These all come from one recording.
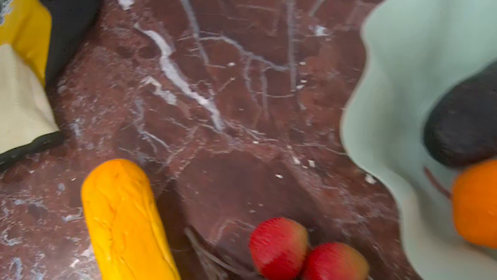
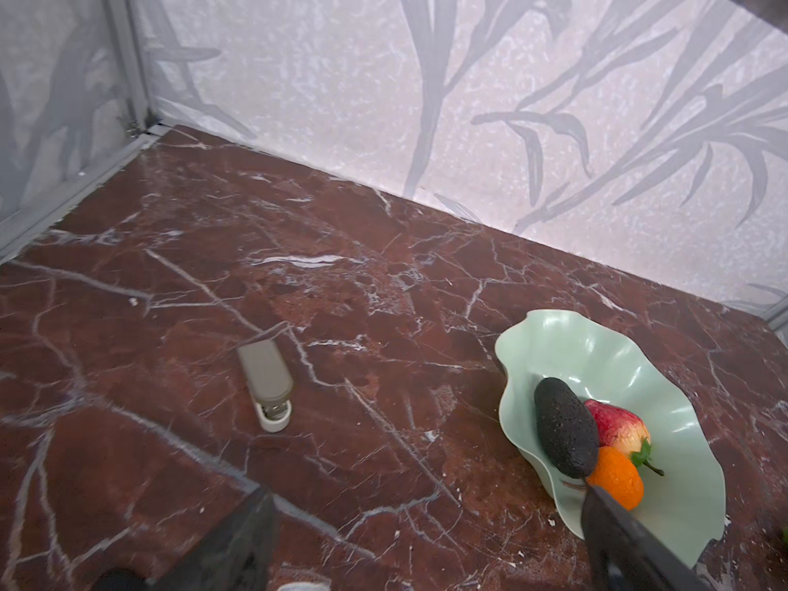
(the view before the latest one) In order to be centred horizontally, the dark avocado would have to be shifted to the left.
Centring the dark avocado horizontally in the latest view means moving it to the left.
